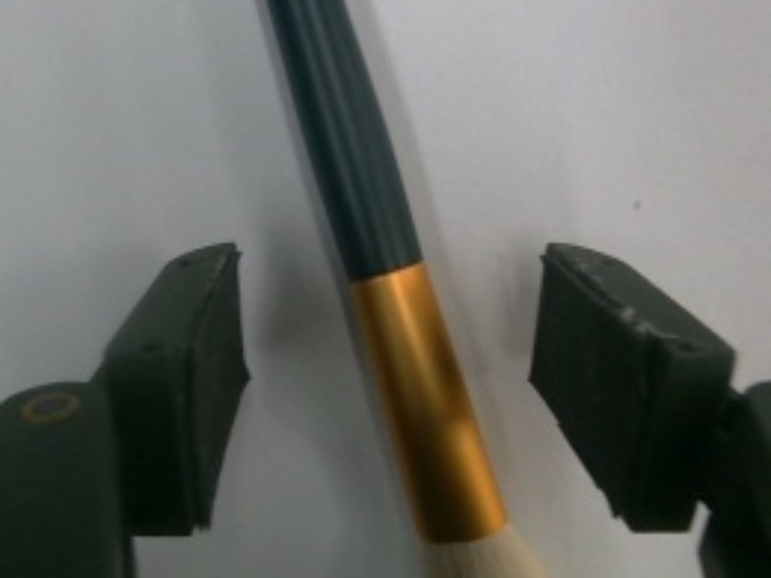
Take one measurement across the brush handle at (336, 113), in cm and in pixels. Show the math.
Actual size ≈ 1.2 cm
Opposite edges: (300, 124), (374, 103)
Size in the image = √((374 - 300)² + (124 - 103)²) = 77 px
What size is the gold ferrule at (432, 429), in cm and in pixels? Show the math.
Actual size ≈ 4.5 cm
Opposite edges: (384, 276), (468, 542)
Size in the image = √((468 - 384)² + (542 - 276)²) = 279 px
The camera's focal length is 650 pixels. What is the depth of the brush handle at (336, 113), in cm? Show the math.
Depth = focal length × actual size / size in the image = 650 × 1.2 / 77 = 10.1 cm
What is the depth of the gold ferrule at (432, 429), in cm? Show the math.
Depth = focal length × actual size / size in the image = 650 × 4.5 / 279 = 10.5 cm
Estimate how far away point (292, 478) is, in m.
0.115
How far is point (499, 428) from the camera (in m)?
0.112
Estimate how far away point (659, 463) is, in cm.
7.2
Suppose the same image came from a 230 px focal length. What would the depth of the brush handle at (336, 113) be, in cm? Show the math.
Depth = focal length × actual size / size in the image = 230 × 1.2 / 77 = 3.6 cm
